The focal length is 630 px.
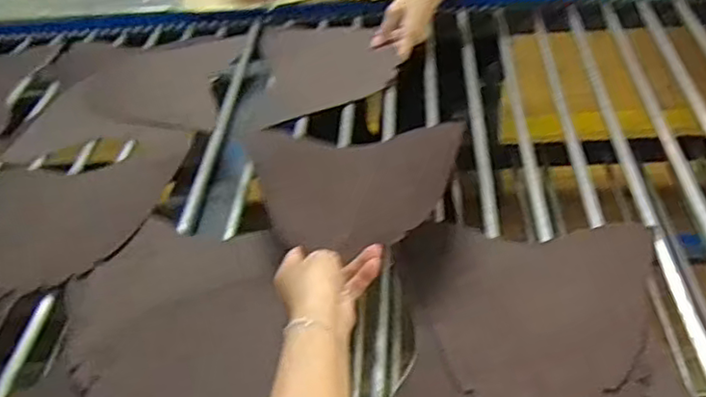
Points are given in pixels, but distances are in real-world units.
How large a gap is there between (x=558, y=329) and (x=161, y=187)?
0.509 metres

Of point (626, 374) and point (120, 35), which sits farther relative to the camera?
point (120, 35)

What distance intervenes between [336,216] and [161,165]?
0.299 metres

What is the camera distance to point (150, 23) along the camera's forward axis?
1096mm

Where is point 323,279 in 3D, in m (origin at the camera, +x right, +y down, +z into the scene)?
(-0.024, 0.065, 0.507)

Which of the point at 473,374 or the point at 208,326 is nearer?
the point at 473,374

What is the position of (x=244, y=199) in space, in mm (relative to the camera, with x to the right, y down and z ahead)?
(-126, 2, 746)

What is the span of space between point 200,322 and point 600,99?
0.571m

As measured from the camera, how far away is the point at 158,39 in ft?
3.517

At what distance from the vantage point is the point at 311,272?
0.510 metres

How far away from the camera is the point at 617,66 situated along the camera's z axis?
0.887 m

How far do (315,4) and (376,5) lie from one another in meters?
0.101

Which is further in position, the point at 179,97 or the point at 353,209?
the point at 179,97

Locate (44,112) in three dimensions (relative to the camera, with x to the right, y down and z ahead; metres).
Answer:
(-0.453, -0.127, 0.960)

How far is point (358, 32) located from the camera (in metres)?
0.976

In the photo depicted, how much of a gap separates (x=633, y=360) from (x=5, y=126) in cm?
88.2

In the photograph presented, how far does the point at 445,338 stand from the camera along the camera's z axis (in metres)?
0.565

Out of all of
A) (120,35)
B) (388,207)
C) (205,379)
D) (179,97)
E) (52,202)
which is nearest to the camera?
(205,379)

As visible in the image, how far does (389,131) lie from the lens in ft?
2.691

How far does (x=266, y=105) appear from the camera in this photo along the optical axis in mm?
884

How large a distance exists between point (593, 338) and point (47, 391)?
48.3 cm

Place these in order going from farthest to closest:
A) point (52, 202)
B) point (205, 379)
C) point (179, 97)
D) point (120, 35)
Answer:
point (120, 35) → point (179, 97) → point (52, 202) → point (205, 379)

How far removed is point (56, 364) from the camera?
1.956ft
